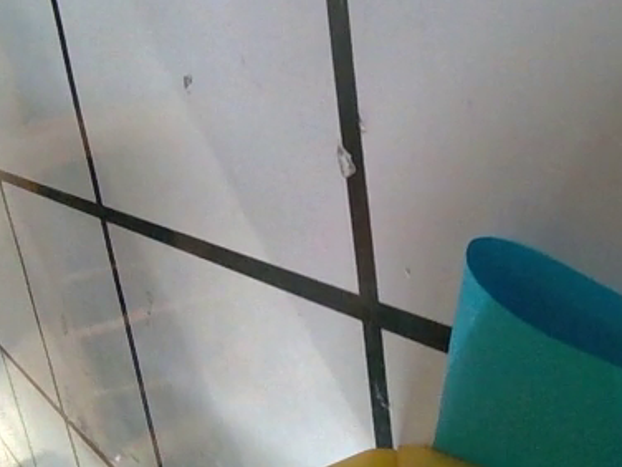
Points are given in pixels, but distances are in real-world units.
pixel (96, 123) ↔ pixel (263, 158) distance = 7 cm.
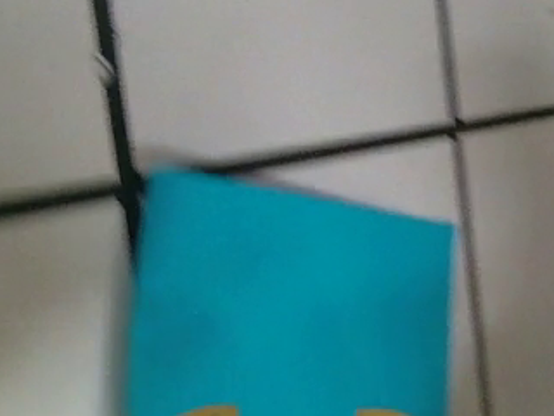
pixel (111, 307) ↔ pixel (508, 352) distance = 13 cm.
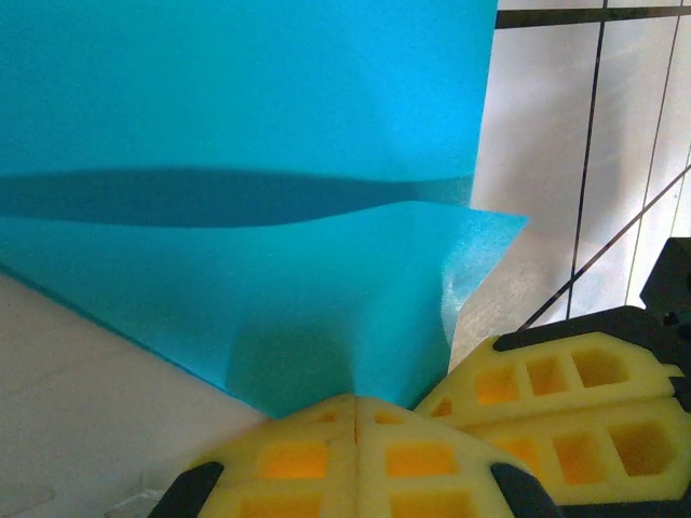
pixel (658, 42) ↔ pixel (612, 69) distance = 6 cm.
